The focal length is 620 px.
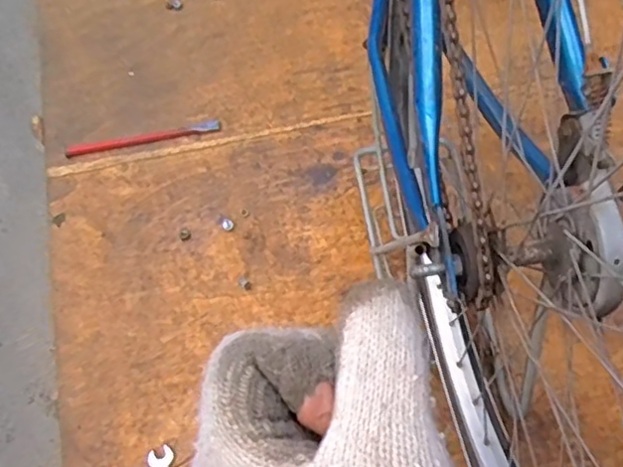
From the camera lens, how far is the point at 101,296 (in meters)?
0.843

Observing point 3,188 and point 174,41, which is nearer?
point 3,188

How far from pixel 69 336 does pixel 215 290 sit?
0.651 feet

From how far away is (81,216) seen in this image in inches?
35.46

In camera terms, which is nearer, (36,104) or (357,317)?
(357,317)

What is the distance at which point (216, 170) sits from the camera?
0.929 metres

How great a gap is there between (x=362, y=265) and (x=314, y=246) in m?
0.072

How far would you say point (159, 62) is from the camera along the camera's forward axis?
1.030 m

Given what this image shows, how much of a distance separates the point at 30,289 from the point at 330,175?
1.504ft

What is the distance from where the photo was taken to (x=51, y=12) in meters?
1.076

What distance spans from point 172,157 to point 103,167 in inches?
4.05

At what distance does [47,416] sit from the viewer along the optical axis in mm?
795

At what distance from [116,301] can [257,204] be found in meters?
0.237

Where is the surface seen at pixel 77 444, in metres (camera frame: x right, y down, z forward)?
(-0.285, 0.257, 0.759)

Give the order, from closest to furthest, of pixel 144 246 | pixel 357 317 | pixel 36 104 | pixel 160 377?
pixel 357 317, pixel 160 377, pixel 144 246, pixel 36 104

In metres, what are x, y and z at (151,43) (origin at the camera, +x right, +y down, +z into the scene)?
(-0.268, -0.319, 1.046)

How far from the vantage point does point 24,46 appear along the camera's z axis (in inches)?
42.25

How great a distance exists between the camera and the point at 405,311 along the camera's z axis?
20.0 cm

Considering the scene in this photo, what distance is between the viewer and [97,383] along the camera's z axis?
79.0 cm

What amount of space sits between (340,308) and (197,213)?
0.820 ft

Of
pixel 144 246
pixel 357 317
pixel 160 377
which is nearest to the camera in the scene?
pixel 357 317

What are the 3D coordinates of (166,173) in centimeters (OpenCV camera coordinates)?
(-21.7, -9.0, 93.2)

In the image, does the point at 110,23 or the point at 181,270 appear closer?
the point at 181,270
